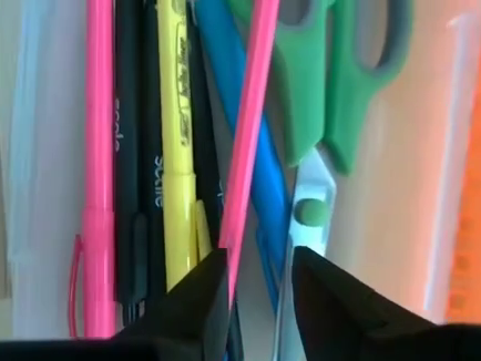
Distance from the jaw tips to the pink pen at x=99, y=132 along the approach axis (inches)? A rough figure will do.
That'd be 1in.
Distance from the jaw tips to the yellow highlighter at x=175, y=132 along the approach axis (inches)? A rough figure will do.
That'd be 1in.
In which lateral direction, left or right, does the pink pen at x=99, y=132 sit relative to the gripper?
It's left for the pink pen at x=99, y=132.
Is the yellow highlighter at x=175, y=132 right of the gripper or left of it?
Left.
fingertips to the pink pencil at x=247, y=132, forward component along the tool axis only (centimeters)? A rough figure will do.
2cm along the approach axis.
